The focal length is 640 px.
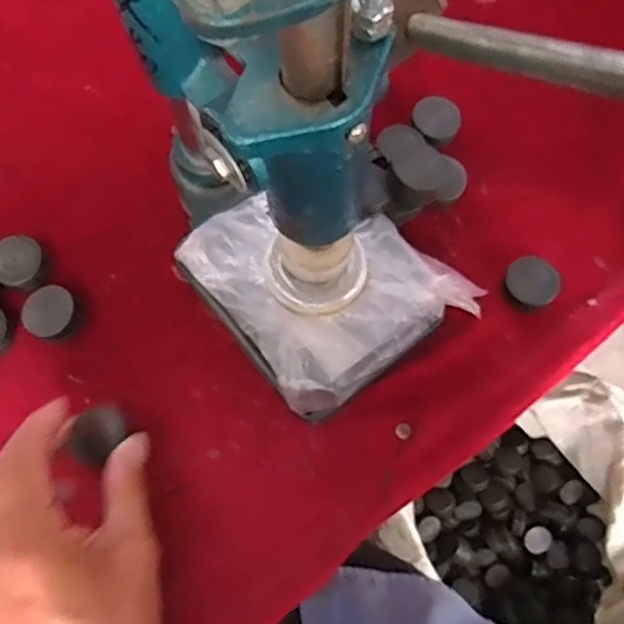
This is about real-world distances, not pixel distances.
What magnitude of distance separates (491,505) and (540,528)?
0.237ft

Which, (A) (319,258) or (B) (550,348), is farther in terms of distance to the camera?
(B) (550,348)

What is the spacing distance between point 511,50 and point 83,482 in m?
0.292

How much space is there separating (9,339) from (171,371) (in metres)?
0.103

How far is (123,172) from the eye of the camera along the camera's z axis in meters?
0.448

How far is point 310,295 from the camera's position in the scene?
0.362 metres

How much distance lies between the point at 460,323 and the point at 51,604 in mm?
264

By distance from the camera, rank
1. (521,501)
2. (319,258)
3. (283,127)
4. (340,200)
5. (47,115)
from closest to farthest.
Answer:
(283,127)
(340,200)
(319,258)
(47,115)
(521,501)

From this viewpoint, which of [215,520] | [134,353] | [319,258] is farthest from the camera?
[134,353]

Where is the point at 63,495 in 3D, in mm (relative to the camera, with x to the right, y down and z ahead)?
(-130, 96, 336)

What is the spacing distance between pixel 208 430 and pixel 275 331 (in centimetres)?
7.7

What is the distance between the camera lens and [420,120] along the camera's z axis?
43.1 centimetres

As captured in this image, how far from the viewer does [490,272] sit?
16.61 inches

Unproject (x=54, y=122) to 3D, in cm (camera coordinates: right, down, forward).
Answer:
(-18.6, -13.7, 46.4)

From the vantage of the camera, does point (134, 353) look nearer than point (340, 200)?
No

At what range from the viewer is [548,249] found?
422 mm

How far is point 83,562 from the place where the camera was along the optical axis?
28.1 cm

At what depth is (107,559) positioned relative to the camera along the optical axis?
0.953 ft

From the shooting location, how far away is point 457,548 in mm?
775

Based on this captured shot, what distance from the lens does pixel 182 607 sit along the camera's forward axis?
35.3 cm

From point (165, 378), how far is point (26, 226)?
147 mm

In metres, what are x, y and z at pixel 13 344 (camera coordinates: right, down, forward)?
(-0.187, 0.021, 0.401)

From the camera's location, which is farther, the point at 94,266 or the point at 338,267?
the point at 94,266
